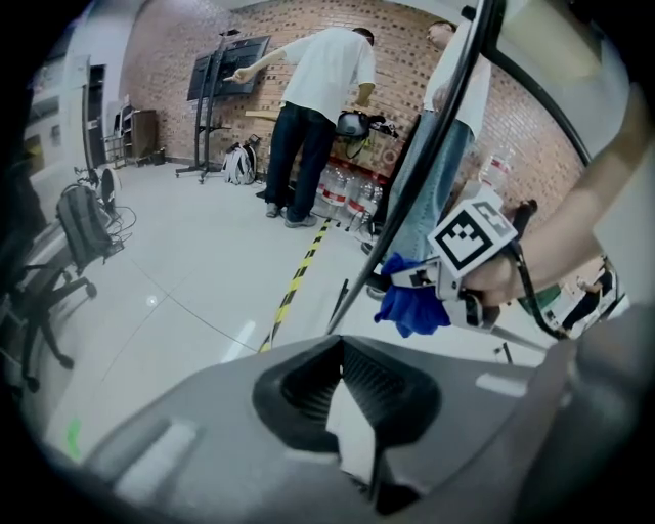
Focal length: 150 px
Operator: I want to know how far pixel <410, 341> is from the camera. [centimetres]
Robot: 60.0 cm.
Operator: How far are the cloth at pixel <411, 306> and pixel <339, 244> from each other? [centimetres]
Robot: 80.6 cm.
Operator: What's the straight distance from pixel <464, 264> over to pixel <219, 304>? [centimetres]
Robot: 67.1 cm.
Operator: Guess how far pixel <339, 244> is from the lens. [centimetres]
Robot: 100.8 cm.
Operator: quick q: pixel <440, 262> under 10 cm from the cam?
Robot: Nope.
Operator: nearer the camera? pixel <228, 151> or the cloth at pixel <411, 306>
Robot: The cloth at pixel <411, 306>.
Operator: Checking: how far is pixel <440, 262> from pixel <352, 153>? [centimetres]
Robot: 109.8 cm.
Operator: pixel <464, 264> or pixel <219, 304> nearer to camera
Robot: Pixel <464, 264>.
